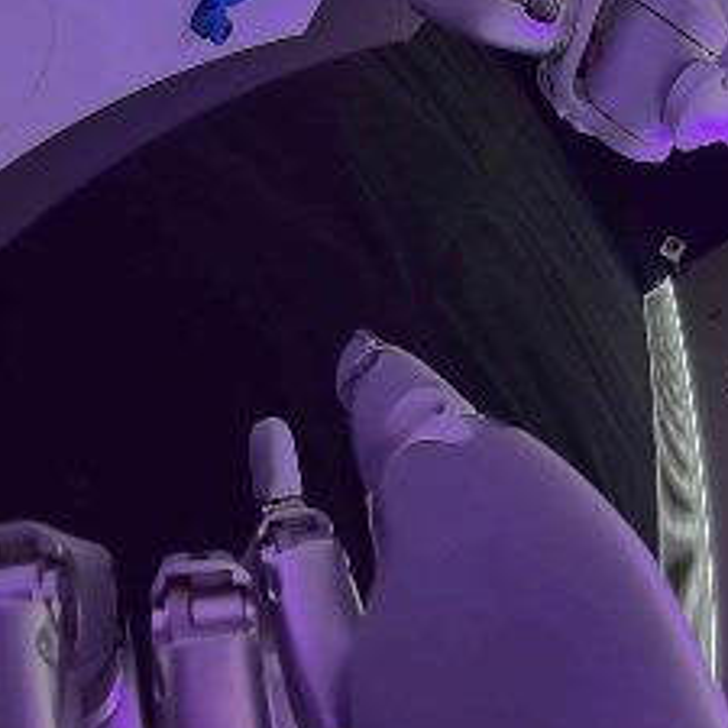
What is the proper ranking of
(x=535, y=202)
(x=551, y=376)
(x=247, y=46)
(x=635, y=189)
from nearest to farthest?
(x=247, y=46)
(x=551, y=376)
(x=535, y=202)
(x=635, y=189)

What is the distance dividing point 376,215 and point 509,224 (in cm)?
75.9

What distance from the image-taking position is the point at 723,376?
208.9 centimetres

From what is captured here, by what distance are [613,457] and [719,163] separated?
2.501m

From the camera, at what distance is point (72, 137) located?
0.818 ft

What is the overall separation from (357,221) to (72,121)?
77.7 centimetres

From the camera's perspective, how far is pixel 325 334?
2.608 ft

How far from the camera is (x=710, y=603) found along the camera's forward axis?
4.284 feet

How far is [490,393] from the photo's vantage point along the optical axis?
1.089 metres

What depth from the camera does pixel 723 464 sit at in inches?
68.17

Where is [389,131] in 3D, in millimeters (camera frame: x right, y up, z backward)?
(67, 541, -1235)

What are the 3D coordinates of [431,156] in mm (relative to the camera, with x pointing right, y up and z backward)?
(203, 530, -1355)

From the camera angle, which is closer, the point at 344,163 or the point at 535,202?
the point at 344,163

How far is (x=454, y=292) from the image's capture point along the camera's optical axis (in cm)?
114.2

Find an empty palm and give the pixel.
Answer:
(477, 710)

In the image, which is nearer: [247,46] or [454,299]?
[247,46]

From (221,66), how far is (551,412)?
121.3cm

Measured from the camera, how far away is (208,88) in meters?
0.365
